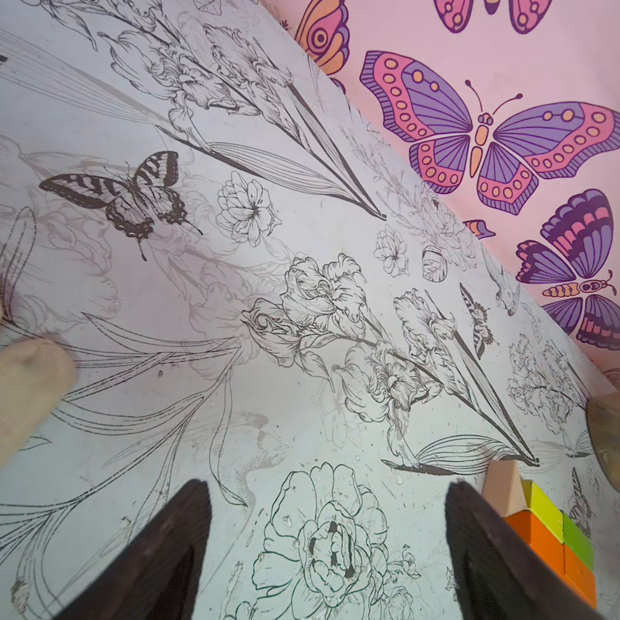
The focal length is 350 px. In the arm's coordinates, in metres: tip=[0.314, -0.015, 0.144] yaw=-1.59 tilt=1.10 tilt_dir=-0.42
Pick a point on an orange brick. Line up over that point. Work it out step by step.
Orange brick: pixel (579, 577)
Where the gripper would land: (180, 503)
Error right in the picture ≈ 0.389 m
Error up in the picture ≈ -0.064 m
Picture right, in the arm's axes = (cos(yaw), sin(yaw)) = (cos(-1.59), sin(-1.59)) = (-0.019, -1.000)
Picture up, in the arm's axes = (-sin(yaw), cos(yaw)) = (1.000, -0.019)
Move = error right · picture right + error up · picture up = 0.389 · (-0.019, -1.000) + (-0.064) · (1.000, -0.019) = (-0.071, -0.388) m
Goal = tip + move = (0.314, -0.015) + (-0.071, -0.388) = (0.243, -0.403) m
Distance to move = √((-0.071)² + (-0.388)²) = 0.394 m
Already lined up (within 0.02 m)? 0.394 ≥ 0.02, so no
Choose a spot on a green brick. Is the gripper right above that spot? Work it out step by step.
Green brick: pixel (576, 541)
Where the gripper would land: (180, 503)
Error right in the picture ≈ 0.400 m
Error up in the picture ≈ -0.035 m
Picture right, in the arm's axes = (cos(yaw), sin(yaw)) = (cos(-1.59), sin(-1.59)) = (-0.019, -1.000)
Picture up, in the arm's axes = (-sin(yaw), cos(yaw)) = (1.000, -0.019)
Move = error right · picture right + error up · picture up = 0.400 · (-0.019, -1.000) + (-0.035) · (1.000, -0.019) = (-0.043, -0.399) m
Goal = tip + move = (0.314, -0.015) + (-0.043, -0.399) = (0.271, -0.414) m
Distance to move = √((-0.043)² + (-0.399)²) = 0.401 m
Lined up (within 0.02 m)? 0.401 ≥ 0.02, so no
